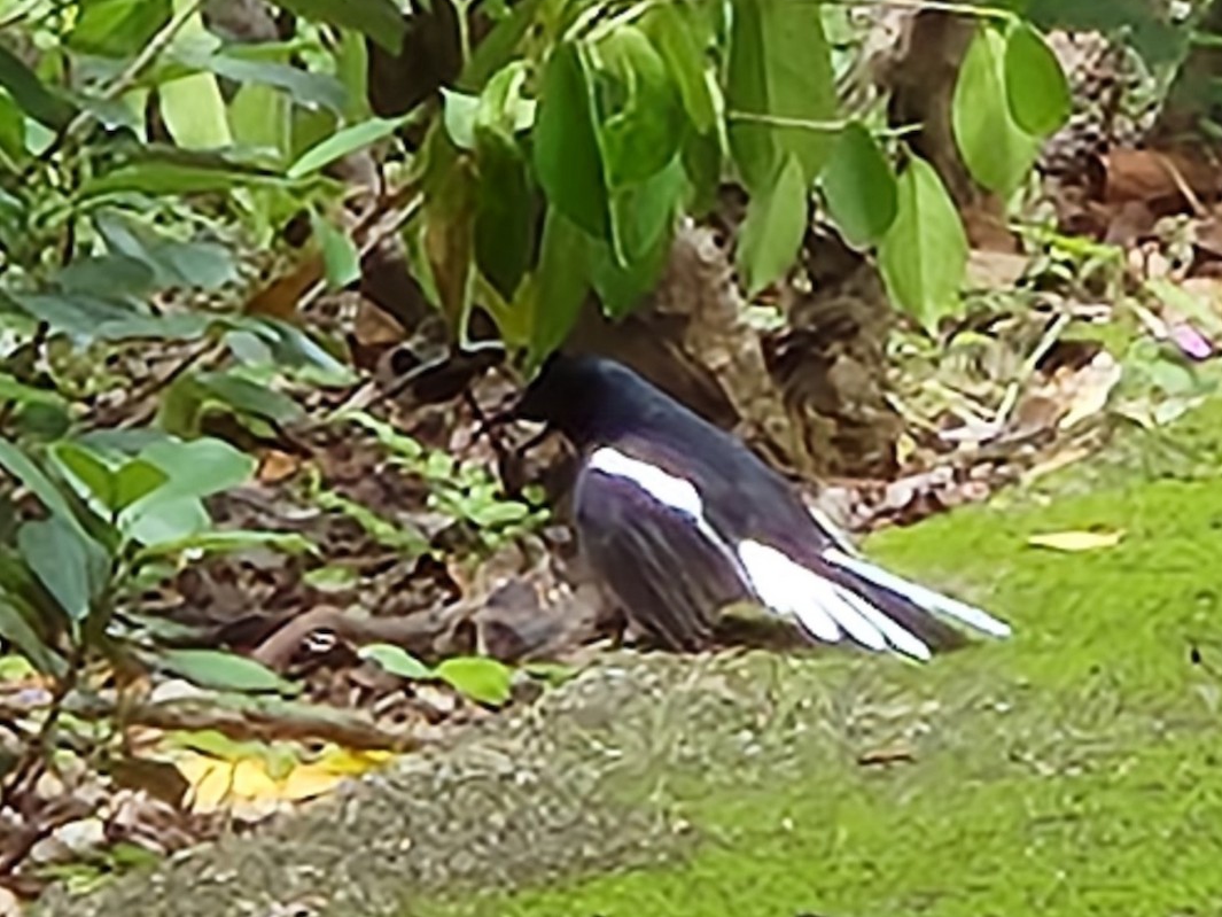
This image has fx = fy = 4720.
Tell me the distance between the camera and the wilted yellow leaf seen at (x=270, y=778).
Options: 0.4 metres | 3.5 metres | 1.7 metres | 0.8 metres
1.7 metres
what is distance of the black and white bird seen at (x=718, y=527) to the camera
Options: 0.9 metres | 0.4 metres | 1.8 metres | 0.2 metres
1.8 metres
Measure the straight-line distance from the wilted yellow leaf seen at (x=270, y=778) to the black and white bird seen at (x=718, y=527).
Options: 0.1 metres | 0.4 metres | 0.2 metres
0.2 metres
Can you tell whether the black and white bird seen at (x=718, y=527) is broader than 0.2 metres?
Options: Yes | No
No
